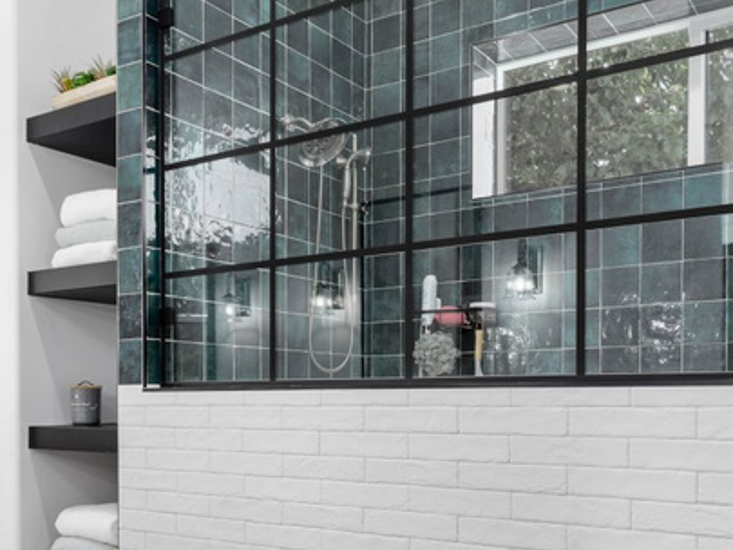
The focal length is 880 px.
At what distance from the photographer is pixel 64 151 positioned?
9.78ft

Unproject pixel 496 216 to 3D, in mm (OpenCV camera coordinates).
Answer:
(345, -144, 2371)

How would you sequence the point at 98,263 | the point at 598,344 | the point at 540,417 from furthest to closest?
1. the point at 98,263
2. the point at 598,344
3. the point at 540,417

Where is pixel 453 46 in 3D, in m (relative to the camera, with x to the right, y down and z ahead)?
(0.22, -0.57, 2.38)

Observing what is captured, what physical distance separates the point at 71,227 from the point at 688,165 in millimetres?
1852

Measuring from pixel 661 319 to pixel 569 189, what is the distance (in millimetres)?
379

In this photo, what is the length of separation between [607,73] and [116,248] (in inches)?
56.8

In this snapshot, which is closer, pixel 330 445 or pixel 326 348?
pixel 330 445

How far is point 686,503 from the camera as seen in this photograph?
1544 millimetres

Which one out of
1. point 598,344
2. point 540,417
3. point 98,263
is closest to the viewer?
point 540,417

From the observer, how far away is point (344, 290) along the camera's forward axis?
2.41 m

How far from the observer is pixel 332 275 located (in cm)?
239

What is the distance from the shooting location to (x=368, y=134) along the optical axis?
2.39 metres

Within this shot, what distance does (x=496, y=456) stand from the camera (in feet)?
5.84

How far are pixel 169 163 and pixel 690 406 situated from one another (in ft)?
5.18

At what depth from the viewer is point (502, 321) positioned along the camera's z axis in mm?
2511

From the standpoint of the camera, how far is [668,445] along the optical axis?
62.2 inches

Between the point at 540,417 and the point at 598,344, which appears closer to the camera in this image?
the point at 540,417

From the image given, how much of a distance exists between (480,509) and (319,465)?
439 mm

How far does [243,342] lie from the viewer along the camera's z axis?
2.37 metres

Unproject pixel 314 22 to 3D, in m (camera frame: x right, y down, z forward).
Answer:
(-0.14, -0.64, 2.40)

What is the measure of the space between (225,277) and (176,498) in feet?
2.01

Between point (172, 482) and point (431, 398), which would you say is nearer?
point (431, 398)
